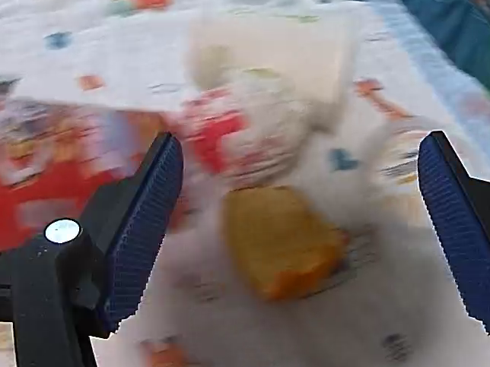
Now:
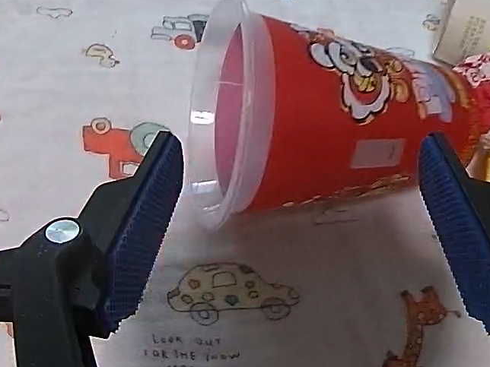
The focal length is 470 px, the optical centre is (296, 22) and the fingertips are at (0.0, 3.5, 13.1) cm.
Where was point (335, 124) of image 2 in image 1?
out of view
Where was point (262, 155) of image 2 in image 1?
out of view
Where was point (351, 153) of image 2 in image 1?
[14, 216]
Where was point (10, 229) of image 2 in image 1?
out of view
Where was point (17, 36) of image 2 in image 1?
out of view
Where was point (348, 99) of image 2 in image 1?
out of view
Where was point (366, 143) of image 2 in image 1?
[27, 205]
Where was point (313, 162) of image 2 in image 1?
out of view
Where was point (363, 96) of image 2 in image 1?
[19, 161]
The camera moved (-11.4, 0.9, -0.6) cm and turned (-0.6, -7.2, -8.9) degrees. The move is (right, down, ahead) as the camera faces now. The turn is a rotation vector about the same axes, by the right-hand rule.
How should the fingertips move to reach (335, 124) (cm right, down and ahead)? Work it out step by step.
In image 1: out of view, so can't triangulate
Estimated depth ~ 15.6 cm
Right of the camera = (x - centre x) * depth / focal length = (335 - 296) * 15.6 / 470 = 1.3 cm
Down from the camera = (y - centre y) * depth / focal length = (124 - 22) * 15.6 / 470 = 3.4 cm
Offset = (right, down, depth) - fingertips = (1.3, 3.4, 15.6) - (0.0, 3.5, 13.1) = (1.3, -0.1, 2.5) cm
Between the fingers? no
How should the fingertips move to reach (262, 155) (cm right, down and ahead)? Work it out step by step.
In image 1: out of view, so can't triangulate
Estimated depth ~ 14.4 cm
Right of the camera = (x - centre x) * depth / focal length = (262 - 296) * 14.4 / 470 = -1.0 cm
Down from the camera = (y - centre y) * depth / focal length = (155 - 22) * 14.4 / 470 = 4.1 cm
Offset = (right, down, depth) - fingertips = (-1.0, 4.1, 14.4) - (0.0, 3.5, 13.1) = (-1.0, 0.6, 1.3) cm
Between the fingers? maybe
